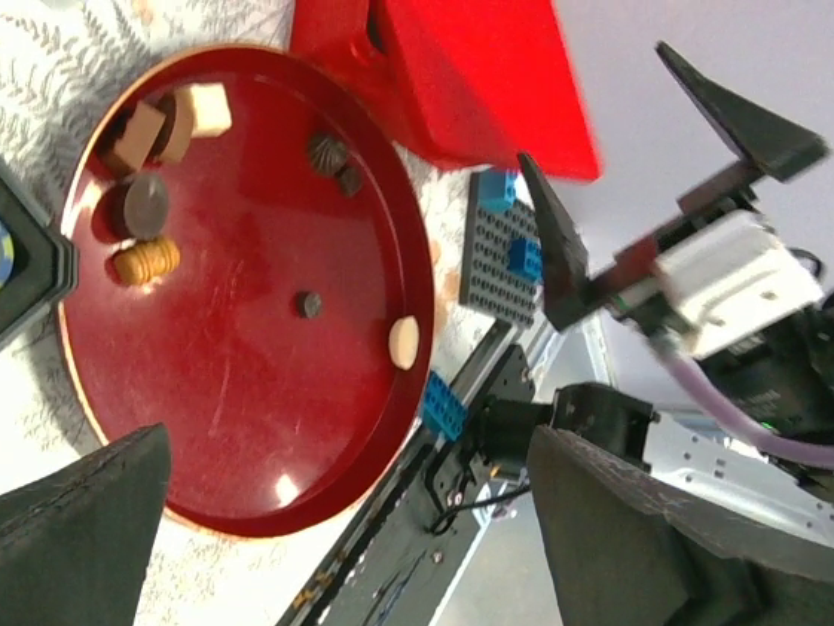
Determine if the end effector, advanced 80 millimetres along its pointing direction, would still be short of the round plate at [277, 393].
yes
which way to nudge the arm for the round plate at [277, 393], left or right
left
